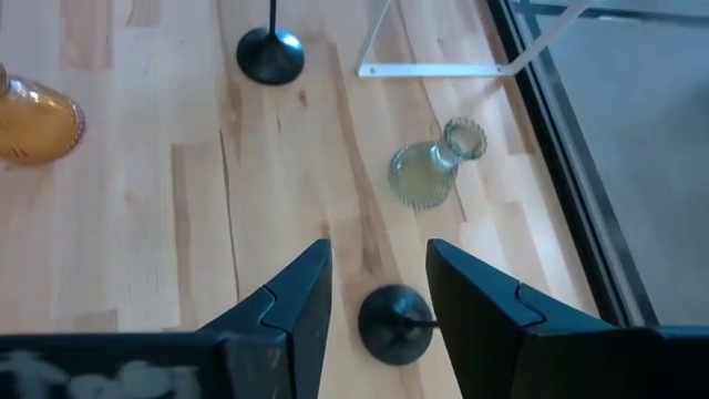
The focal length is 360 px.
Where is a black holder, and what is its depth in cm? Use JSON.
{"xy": [396, 324], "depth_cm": 30.6}
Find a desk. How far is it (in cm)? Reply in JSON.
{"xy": [166, 222], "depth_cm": 30.2}
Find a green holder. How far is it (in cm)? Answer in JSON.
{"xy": [427, 172], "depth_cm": 33.2}
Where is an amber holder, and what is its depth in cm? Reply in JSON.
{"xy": [33, 122], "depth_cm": 27.3}
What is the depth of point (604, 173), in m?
1.605
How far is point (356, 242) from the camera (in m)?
0.338
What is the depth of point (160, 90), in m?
0.336
